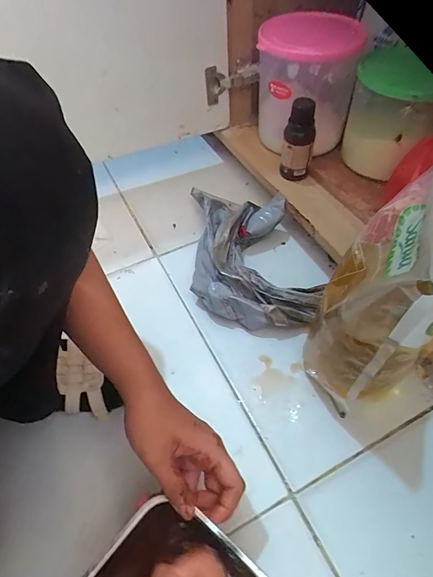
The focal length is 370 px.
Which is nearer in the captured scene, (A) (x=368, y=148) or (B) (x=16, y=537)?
(B) (x=16, y=537)

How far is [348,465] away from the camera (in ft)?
1.307

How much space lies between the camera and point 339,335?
33.0 centimetres

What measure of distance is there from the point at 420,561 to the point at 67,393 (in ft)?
1.344

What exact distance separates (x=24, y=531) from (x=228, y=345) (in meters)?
0.307

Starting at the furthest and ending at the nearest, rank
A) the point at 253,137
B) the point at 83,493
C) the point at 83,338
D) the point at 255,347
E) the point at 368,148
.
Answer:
the point at 253,137
the point at 368,148
the point at 255,347
the point at 83,493
the point at 83,338

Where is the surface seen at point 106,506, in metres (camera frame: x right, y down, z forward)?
(-0.125, 0.247, 0.409)

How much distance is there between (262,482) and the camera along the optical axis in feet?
1.296

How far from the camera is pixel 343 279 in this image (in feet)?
1.182

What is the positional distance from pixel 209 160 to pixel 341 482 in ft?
2.076

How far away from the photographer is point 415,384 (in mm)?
448

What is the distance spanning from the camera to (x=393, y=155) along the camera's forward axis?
22.37 inches

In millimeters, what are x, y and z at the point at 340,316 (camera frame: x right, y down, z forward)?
(112, 26, 323)

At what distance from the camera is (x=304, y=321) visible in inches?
19.23

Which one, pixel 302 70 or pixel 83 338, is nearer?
pixel 83 338

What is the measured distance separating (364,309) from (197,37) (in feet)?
1.816

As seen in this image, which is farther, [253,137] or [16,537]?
[253,137]

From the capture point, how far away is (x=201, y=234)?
0.613 metres

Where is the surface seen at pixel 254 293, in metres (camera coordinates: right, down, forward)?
(0.053, 0.008, 0.507)

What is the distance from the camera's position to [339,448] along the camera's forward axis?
0.408 metres

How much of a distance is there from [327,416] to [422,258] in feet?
0.816

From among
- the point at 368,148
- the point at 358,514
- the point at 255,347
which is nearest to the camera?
the point at 358,514

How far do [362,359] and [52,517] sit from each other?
368mm
